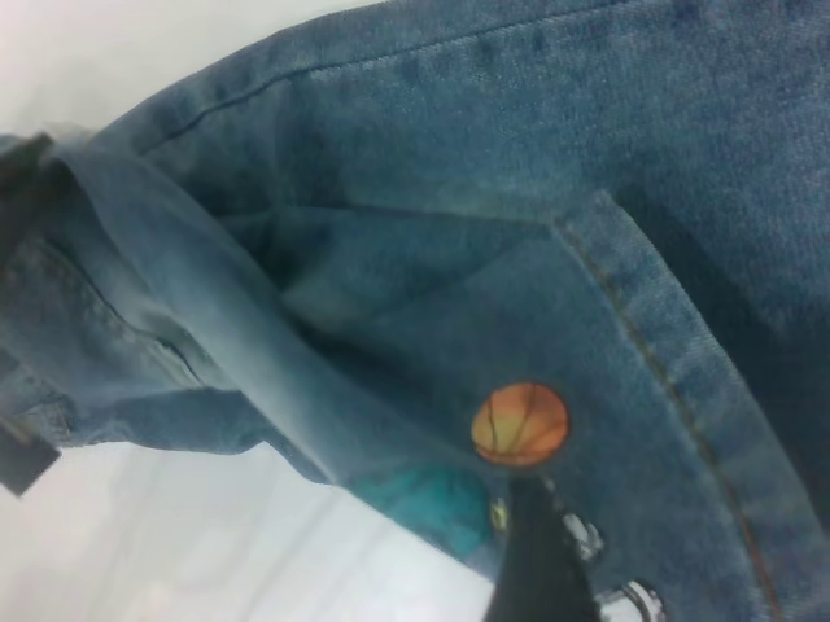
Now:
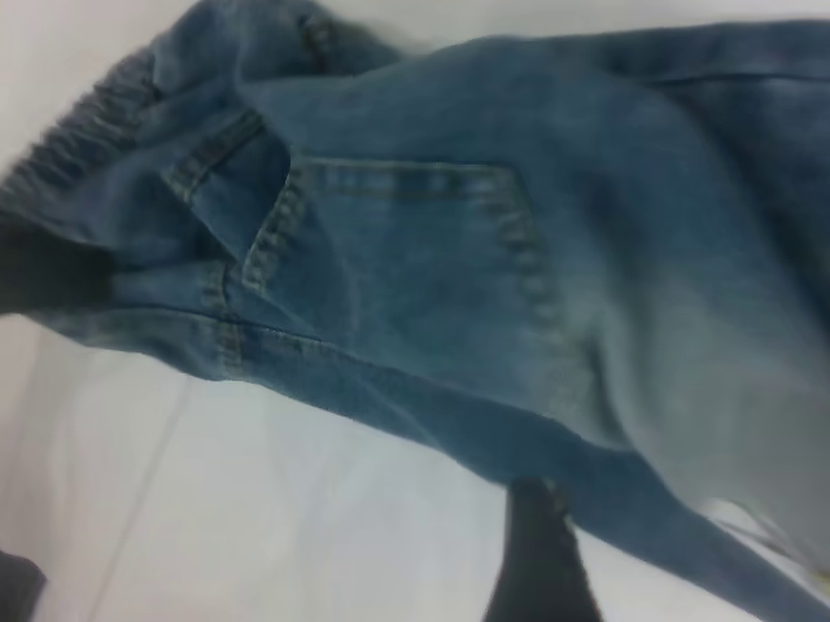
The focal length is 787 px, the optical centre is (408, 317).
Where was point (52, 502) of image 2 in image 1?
out of view
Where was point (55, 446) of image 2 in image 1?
out of view
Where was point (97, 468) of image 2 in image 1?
out of view
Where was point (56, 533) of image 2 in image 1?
out of view
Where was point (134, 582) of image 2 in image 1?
out of view
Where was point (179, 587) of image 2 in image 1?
out of view
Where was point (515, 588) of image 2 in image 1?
on the gripper
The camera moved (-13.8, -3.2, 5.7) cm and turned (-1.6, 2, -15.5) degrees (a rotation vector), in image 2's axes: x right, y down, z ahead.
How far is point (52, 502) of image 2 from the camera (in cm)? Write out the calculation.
In image 1: out of view, so can't triangulate
Estimated depth ~ 48.5 cm
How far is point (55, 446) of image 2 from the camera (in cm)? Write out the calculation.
In image 1: out of view, so can't triangulate
Estimated depth ~ 48.1 cm
